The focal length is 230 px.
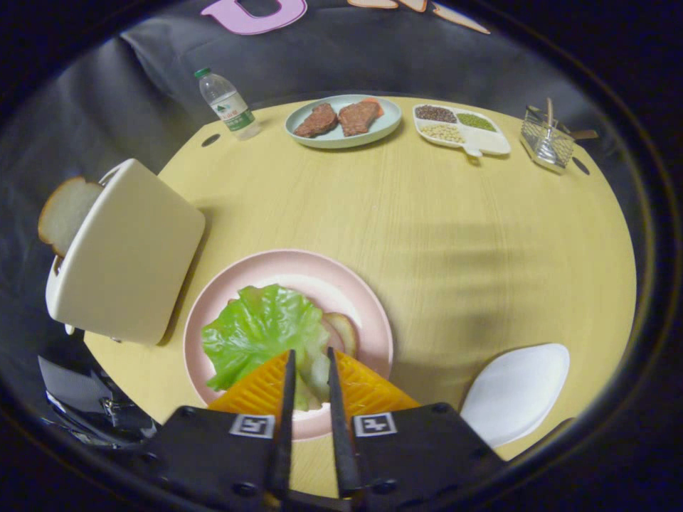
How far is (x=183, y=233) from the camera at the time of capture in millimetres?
255

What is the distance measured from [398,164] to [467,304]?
0.716ft

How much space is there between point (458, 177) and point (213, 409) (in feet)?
1.120

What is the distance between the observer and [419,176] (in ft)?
0.895

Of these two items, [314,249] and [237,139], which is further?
[237,139]

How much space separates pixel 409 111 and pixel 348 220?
1.087ft

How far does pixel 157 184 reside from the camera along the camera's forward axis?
200mm

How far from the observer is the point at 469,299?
7.58 inches

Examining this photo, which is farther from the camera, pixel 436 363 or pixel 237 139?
pixel 237 139

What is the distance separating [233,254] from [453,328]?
0.260 metres

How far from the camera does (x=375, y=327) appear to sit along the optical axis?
186 millimetres

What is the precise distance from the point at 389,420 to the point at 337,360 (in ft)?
0.229

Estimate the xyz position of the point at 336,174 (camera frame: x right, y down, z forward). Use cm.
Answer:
(-0.5, -12.7, 29.9)

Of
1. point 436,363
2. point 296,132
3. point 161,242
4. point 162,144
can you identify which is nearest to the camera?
point 436,363

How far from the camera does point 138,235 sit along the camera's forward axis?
18.4cm

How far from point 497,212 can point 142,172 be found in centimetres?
41.0

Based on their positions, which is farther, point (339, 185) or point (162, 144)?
point (162, 144)

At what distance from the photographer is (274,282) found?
0.229 meters

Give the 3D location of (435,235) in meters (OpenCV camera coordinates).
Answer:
(0.099, -0.026, 0.231)

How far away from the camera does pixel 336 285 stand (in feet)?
0.700

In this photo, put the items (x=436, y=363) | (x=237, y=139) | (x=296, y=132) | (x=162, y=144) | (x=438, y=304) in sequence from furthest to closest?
(x=162, y=144) > (x=237, y=139) > (x=296, y=132) > (x=438, y=304) > (x=436, y=363)

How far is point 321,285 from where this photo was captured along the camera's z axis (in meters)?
0.218

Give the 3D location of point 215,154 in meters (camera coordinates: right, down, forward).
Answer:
(-0.263, -0.258, 0.408)
